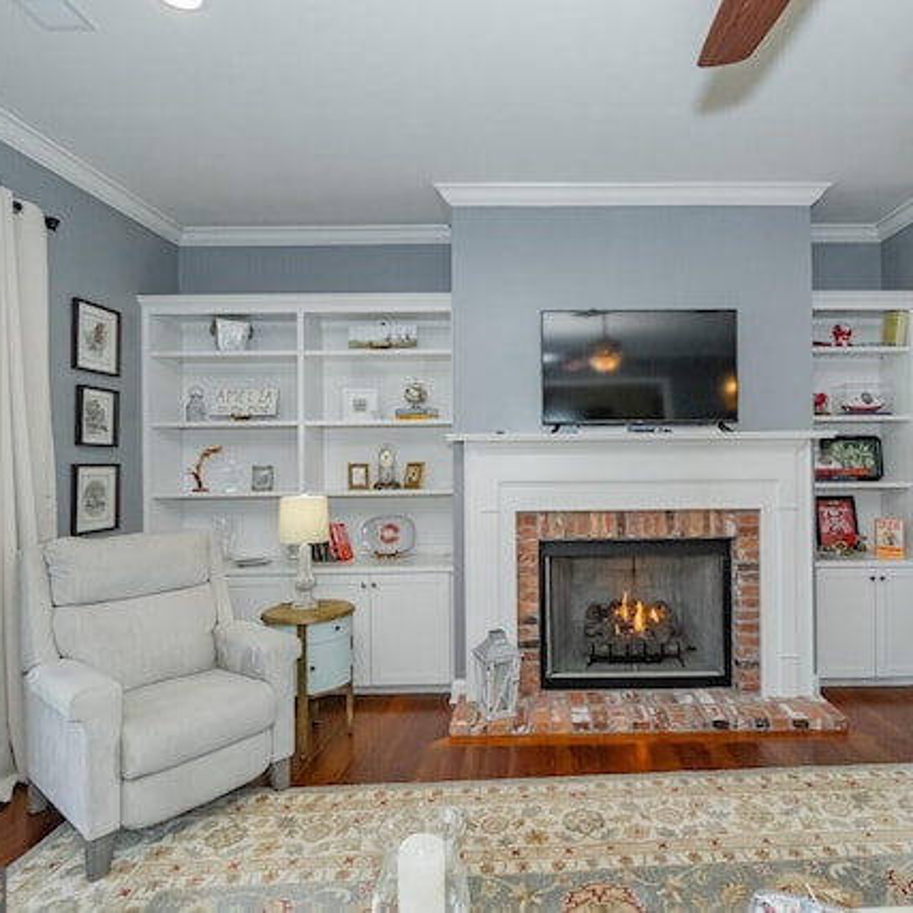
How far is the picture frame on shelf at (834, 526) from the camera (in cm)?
422.3
